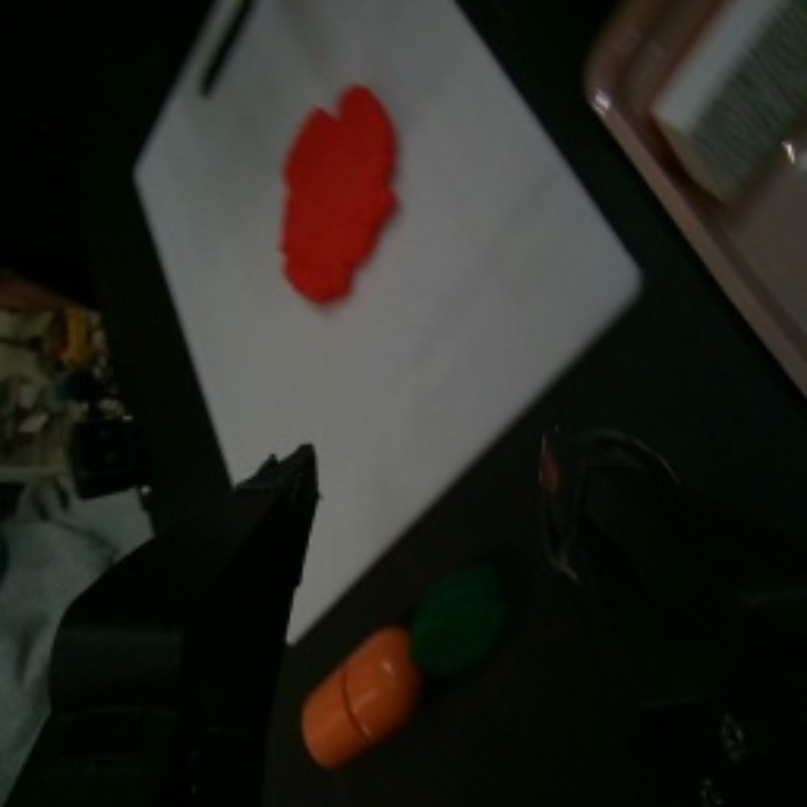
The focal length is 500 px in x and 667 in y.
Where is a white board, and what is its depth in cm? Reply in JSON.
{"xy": [442, 285], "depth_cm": 28.6}
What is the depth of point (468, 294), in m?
0.28
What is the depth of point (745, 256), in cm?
20.5
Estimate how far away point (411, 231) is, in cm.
30.1
